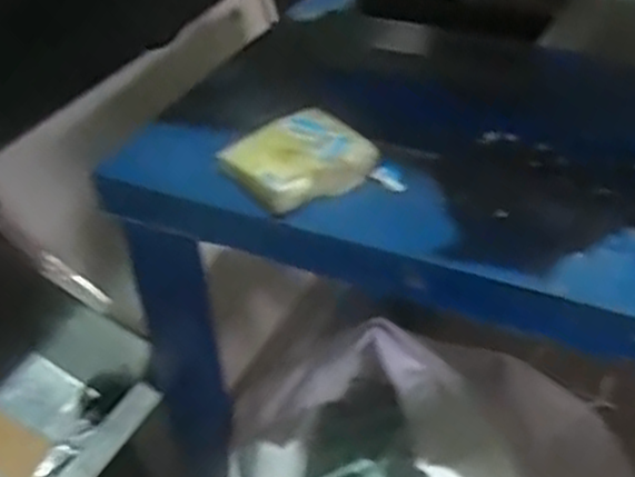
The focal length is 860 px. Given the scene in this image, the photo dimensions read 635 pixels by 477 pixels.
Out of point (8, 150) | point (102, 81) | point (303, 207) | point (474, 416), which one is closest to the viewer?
point (303, 207)

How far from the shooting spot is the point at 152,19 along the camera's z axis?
1.001 m

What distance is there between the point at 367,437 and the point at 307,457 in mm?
64

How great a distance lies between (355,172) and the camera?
656 millimetres

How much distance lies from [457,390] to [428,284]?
19.2 centimetres

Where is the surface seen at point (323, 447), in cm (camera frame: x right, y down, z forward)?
(0.5, 20.1, 82.3)

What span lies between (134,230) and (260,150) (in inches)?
5.21

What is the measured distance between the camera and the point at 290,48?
84.9 centimetres

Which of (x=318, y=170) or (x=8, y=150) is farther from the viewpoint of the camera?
(x=8, y=150)

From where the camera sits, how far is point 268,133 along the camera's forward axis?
0.674 m

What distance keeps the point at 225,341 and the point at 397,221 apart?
26.31 inches

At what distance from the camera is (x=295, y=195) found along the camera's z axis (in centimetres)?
63.2

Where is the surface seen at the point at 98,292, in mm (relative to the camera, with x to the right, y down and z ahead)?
(-231, 58, 910)

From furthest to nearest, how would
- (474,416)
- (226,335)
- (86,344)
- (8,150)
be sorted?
(226,335), (86,344), (8,150), (474,416)

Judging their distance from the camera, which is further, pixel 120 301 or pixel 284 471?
pixel 120 301

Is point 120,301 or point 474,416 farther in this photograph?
point 120,301

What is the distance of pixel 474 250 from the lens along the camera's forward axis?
0.611 meters

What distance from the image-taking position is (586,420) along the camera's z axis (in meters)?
0.887

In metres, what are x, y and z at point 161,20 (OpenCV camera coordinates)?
(-0.184, -0.258, 1.027)

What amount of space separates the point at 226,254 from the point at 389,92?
0.423 meters

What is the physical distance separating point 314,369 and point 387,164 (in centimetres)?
24.2

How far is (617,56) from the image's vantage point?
2.053ft

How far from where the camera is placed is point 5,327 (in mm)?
1029
